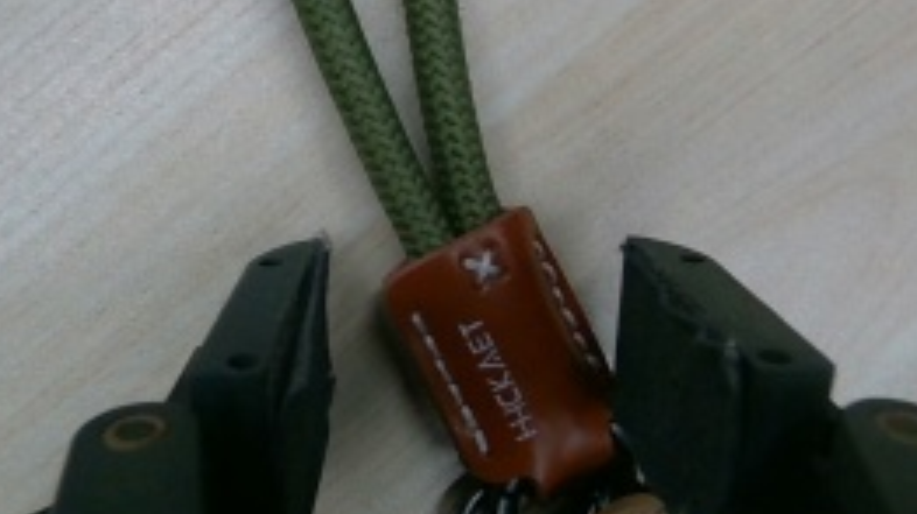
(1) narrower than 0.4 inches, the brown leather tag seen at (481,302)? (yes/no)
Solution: no
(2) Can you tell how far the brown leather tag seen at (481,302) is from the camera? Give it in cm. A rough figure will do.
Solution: 10 centimetres
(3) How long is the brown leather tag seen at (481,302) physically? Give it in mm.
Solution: 34 millimetres
